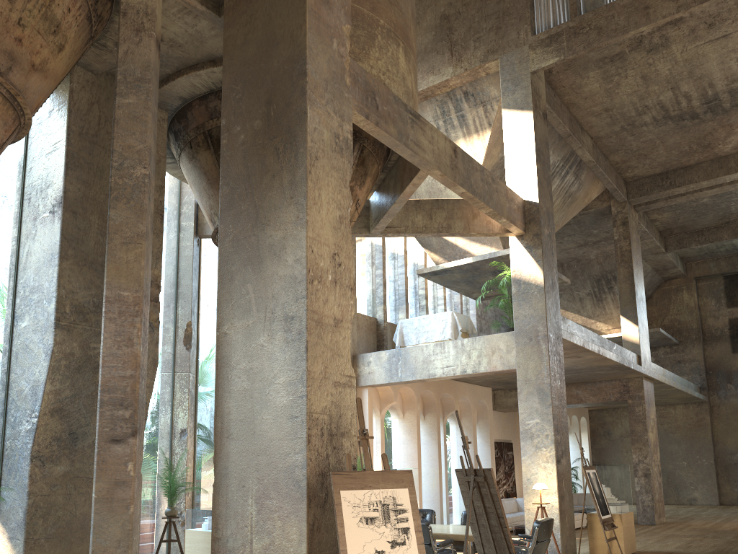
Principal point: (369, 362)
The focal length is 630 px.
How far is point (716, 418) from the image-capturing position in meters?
24.1

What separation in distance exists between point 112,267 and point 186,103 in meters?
3.89

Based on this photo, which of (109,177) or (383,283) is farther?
(383,283)

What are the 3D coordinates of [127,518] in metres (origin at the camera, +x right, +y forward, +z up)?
(-1.96, 5.14, -1.26)

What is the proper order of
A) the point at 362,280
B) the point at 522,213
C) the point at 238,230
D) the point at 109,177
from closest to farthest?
the point at 238,230
the point at 109,177
the point at 522,213
the point at 362,280

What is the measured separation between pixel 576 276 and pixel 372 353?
1251cm

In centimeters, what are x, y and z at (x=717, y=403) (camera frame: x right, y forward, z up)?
(1329, 2415, -156)

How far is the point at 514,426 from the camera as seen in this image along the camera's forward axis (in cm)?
2074

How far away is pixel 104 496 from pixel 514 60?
10.9 metres

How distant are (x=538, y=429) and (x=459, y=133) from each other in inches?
267

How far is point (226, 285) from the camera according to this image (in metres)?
5.64

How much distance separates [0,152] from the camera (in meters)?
5.95

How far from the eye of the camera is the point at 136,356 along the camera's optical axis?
5.36 meters

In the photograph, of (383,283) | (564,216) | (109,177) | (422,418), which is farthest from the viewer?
(564,216)

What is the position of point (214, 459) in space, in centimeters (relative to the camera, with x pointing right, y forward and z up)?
(-133, 545, -84)

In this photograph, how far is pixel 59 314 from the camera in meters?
7.02

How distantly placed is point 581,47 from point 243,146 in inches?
324

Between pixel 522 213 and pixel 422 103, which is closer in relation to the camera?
pixel 522 213

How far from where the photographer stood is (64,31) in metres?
5.90

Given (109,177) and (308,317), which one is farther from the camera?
(109,177)

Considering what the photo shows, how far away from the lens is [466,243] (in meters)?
14.9

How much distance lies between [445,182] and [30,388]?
6161mm

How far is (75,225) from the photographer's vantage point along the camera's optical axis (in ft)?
23.9
